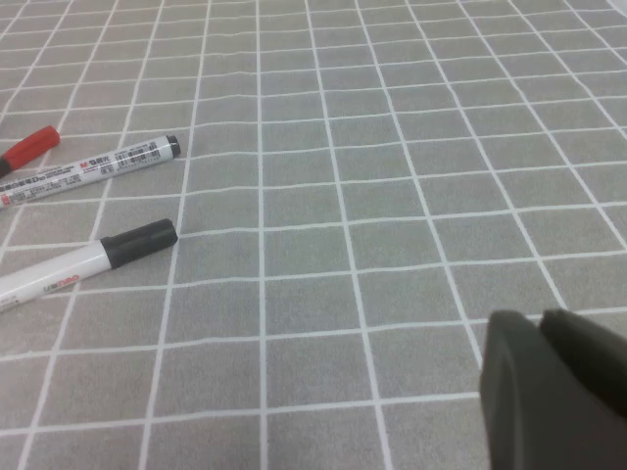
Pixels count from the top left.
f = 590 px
[request] How far into the scene is the surface at 543,41, counting from the camera? I need it in cm.
[reply] It's 49.2 centimeters away.
[request] Looking at this photo, is the surface at 201,417 or the surface at 96,308 farther from where the picture was taken?
[reply] The surface at 96,308 lies farther out.
[request] What's the distance from my viewpoint to the surface at 19,396? I need it in cm.
[reply] It's roughly 26.0 centimeters from the lens.
